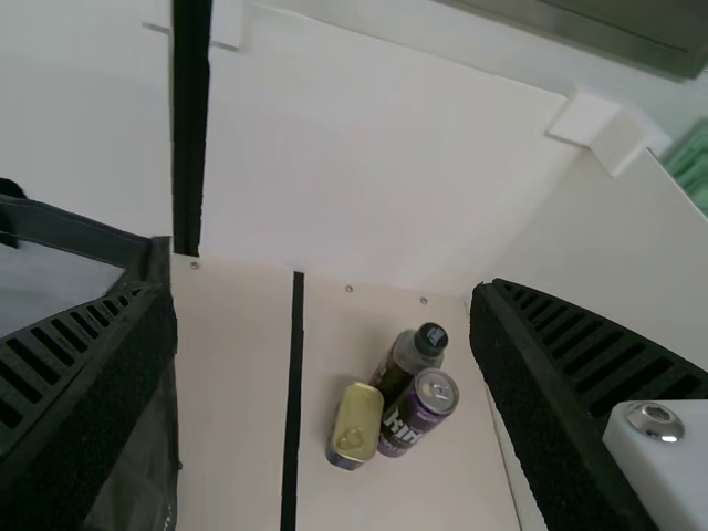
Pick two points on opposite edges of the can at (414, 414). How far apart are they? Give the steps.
Physical size ≈ 5.1 cm
Edge pixels: (397, 399), (431, 429)
Apparent size = √((431 − 397)² + (429 − 399)²) = 45 px
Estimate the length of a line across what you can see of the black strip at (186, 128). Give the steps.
Physical size ≈ 3.9 cm
Edge pixels: (174, 128), (206, 128)
Apparent size = 206 − 174 = 32 px
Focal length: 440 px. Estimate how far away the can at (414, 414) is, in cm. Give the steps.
Depth = focal length × physical size ÷ apparent size = 440 × 5.1 ÷ 45 = 49.9 cm
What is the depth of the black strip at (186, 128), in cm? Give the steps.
Depth = focal length × physical size ÷ apparent size = 440 × 3.9 ÷ 32 = 53.6 cm
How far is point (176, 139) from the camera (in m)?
0.541
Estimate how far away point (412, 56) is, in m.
0.475
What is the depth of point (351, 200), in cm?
63.2
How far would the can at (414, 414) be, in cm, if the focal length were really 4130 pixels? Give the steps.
Depth = focal length × physical size ÷ apparent size = 4130 × 5.1 ÷ 45 = 468.1 cm
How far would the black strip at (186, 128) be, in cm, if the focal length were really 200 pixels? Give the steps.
Depth = focal length × physical size ÷ apparent size = 200 × 3.9 ÷ 32 = 24.4 cm
